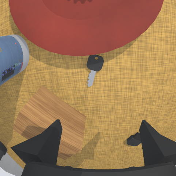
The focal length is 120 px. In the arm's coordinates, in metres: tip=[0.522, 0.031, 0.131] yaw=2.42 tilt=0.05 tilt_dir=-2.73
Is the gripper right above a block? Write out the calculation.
Block: at (46, 114)
Where the gripper would land: (100, 95)
Error right in the picture ≈ -0.063 m
Error up in the picture ≈ -0.003 m
Picture right, in the arm's axes = (cos(yaw), sin(yaw)) = (cos(2.42), sin(2.42)) = (-0.751, 0.661)
Picture up, in the arm's axes = (-sin(yaw), cos(yaw)) = (-0.661, -0.751)
Move = error right * picture right + error up * picture up = -0.063 * (-0.751, 0.661) + (-0.003) * (-0.661, -0.751) = (0.049, -0.039) m
Target = tip + move = (0.522, 0.031) + (0.049, -0.039) = (0.571, -0.008) m
Distance to move = sqrt(0.049^2 + (-0.039)^2) = 0.063 m
Lined up (within 0.02 m)? 0.063 >= 0.02, so no
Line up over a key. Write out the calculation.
Key: at (94, 67)
Where the gripper would land: (100, 95)
Error right in the picture ≈ -0.008 m
Error up in the picture ≈ 0.041 m
Picture right, in the arm's axes = (cos(yaw), sin(yaw)) = (cos(2.42), sin(2.42)) = (-0.751, 0.661)
Picture up, in the arm's axes = (-sin(yaw), cos(yaw)) = (-0.661, -0.751)
Move = error right * picture right + error up * picture up = -0.008 * (-0.751, 0.661) + 0.041 * (-0.661, -0.751) = (-0.021, -0.036) m
Target = tip + move = (0.522, 0.031) + (-0.021, -0.036) = (0.501, -0.005) m
Distance to move = sqrt((-0.021)^2 + (-0.036)^2) = 0.042 m
Lined up to begin with (within 0.02 m)? 0.042 >= 0.02, so no
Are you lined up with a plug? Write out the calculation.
Plug: at (134, 140)
Where the gripper would land: (100, 95)
Error right in the picture ≈ 0.063 m
Error up in the picture ≈ -0.091 m
Picture right, in the arm's axes = (cos(yaw), sin(yaw)) = (cos(2.42), sin(2.42)) = (-0.751, 0.661)
Picture up, in the arm's axes = (-sin(yaw), cos(yaw)) = (-0.661, -0.751)
Move = error right * picture right + error up * picture up = 0.063 * (-0.751, 0.661) + (-0.091) * (-0.661, -0.751) = (0.013, 0.110) m
Target = tip + move = (0.522, 0.031) + (0.013, 0.110) = (0.535, 0.141) m
Distance to move = sqrt(0.013^2 + 0.110^2) = 0.111 m
Lined up (within 0.02 m)? 0.111 >= 0.02, so no
